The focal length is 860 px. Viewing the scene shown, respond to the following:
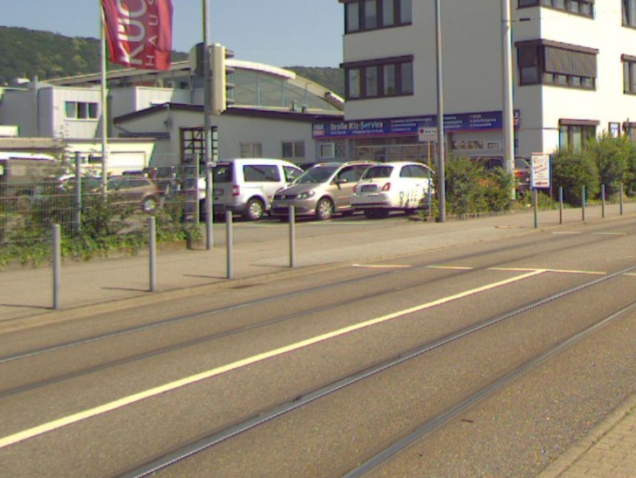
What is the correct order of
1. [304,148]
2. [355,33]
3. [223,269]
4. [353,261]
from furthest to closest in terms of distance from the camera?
[304,148]
[355,33]
[353,261]
[223,269]

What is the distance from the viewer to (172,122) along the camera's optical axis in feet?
192

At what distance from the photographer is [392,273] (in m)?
11.9

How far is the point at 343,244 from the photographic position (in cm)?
1585

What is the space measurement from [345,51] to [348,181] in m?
23.2

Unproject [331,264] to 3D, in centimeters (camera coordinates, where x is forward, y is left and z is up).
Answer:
(1356, -25, -37)

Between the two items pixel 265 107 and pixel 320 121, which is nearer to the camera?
pixel 320 121

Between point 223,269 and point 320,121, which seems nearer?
point 223,269

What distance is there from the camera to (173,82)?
258 ft

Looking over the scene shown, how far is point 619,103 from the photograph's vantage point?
42722 mm

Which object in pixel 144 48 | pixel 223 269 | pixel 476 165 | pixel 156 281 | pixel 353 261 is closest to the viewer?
pixel 156 281

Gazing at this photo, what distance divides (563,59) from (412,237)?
974 inches

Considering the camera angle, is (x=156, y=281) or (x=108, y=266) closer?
(x=156, y=281)

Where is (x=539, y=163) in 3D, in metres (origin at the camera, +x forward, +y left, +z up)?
(27.83, -7.32, 2.33)

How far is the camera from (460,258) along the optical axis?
44.4ft

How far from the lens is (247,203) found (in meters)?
26.6

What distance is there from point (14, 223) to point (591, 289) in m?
8.61

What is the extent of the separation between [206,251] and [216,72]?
9.91ft

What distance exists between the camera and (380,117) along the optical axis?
4446 centimetres

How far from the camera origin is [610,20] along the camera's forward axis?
41978 millimetres

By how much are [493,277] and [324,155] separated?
37613 millimetres

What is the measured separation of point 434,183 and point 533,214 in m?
2.88

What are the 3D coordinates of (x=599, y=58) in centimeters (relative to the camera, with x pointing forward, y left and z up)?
(4114, -1408, 865)
